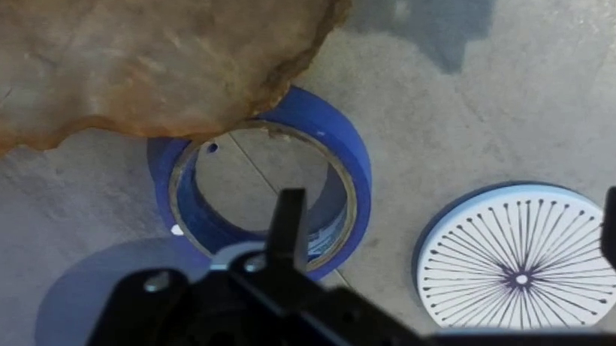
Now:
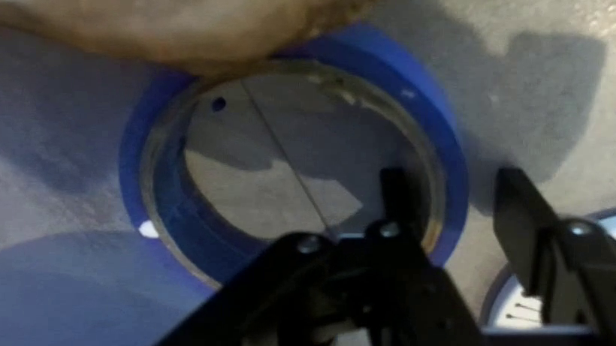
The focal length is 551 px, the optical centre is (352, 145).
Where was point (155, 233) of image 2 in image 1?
[181, 231]
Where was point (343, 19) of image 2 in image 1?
[269, 105]
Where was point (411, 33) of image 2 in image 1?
[328, 93]
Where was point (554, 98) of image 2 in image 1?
[425, 122]
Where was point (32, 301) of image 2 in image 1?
[108, 292]
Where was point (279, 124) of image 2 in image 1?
[256, 157]
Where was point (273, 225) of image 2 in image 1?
[259, 222]
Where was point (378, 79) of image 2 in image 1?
[304, 127]
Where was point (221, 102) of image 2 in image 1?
[214, 146]
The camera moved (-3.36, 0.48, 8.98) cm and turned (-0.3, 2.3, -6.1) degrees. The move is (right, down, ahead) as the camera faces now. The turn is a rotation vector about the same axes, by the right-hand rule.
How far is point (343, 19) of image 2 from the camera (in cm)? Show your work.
Same point in image 1: (269, 105)
Lens distortion: small
With the camera's turn undone = (269, 105) rotated by (0.3, -2.3, 6.1) degrees = (251, 92)
Shift in x = 251 - 343 = -92 px
Pixels from centre = 251 - 352 = -101 px
Depth = (focal length × move right - pixels from centre × move ahead) / shift = (551 × (-3.36) - (-101) × 8.98) / (-92) = (-1851.36 - (-906.98)) / (-92) = -944.38 / (-92) = 10.3 cm
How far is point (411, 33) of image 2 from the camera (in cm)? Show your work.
Same point in image 1: (328, 93)
Lens distortion: small
With the camera's turn undone = (328, 93) rotated by (0.3, -2.3, 6.1) degrees = (312, 87)
Shift in x = 312 - 411 = -99 px
Pixels from centre = 312 - 352 = -40 px
Depth = (focal length × move right - pixels from centre × move ahead) / shift = (551 × (-3.36) - (-40) × 8.98) / (-99) = (-1851.36 - (-359.2)) / (-99) = -1492.16 / (-99) = 15.1 cm
